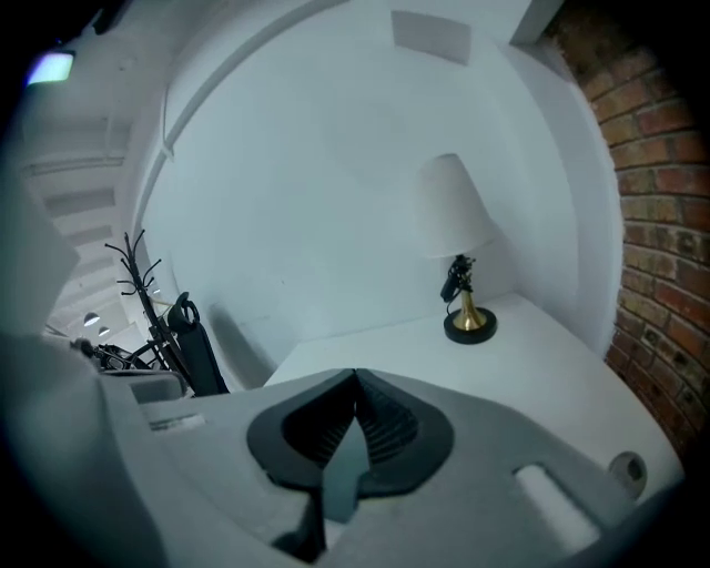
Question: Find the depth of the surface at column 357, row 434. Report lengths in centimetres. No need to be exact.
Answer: Approximately 23 cm.

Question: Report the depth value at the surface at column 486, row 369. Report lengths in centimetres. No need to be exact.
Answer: Approximately 25 cm.

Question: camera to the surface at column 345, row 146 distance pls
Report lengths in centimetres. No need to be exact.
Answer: Approximately 41 cm.

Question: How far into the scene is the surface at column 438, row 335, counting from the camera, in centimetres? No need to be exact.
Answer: Approximately 41 cm.

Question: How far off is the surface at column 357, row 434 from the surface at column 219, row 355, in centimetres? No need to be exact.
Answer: Approximately 126 cm.

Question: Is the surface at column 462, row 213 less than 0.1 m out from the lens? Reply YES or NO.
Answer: NO.

